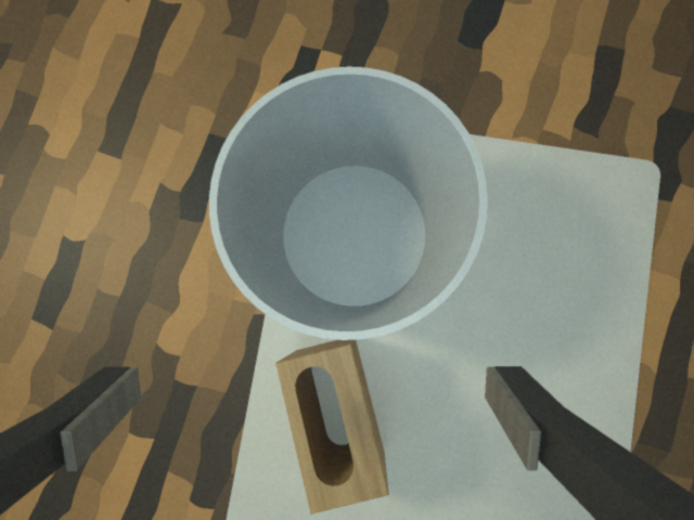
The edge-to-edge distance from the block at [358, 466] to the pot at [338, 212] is 0.3 inches.
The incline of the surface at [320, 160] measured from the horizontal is 83°.
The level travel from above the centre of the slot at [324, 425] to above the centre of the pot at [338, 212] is 3.6 inches.
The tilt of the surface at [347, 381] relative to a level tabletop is 0°.
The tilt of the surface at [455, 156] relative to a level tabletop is 85°.
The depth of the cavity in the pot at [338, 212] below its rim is 3.3 inches.
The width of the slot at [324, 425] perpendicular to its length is 0.7 inches.
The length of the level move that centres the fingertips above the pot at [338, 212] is 2.5 inches.
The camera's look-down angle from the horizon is 83°.
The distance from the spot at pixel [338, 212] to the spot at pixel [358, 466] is 5.2 inches.
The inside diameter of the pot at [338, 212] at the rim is 3.9 inches.
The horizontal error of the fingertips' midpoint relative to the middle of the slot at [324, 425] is 1.1 inches.
